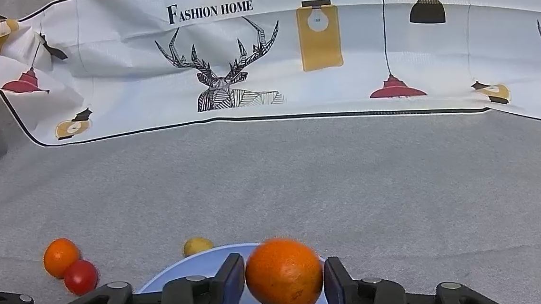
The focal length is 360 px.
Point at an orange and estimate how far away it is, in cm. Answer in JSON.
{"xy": [284, 272], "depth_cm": 12.8}
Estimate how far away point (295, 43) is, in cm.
51.0
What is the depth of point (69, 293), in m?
0.277
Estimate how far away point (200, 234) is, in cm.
32.7
